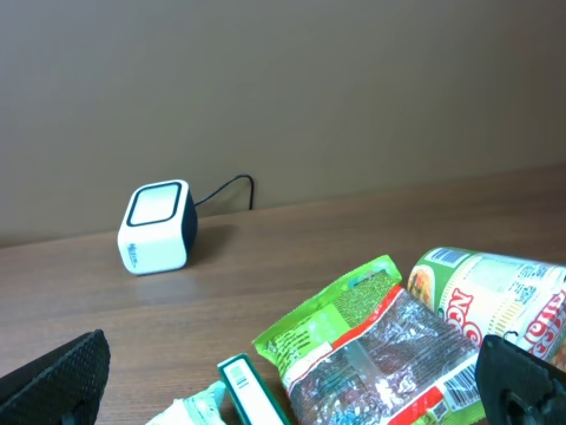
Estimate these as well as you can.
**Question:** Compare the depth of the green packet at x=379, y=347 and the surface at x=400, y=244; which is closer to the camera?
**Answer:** green packet at x=379, y=347

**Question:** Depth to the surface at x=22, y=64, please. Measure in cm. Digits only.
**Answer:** 57.5

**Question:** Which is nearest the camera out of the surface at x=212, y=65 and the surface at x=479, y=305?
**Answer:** surface at x=479, y=305

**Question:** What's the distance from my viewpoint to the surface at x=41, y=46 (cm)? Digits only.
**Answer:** 56.1

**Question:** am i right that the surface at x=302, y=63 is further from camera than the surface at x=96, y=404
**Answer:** Yes

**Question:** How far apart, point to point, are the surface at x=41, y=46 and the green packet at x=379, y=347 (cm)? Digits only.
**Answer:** 61.3

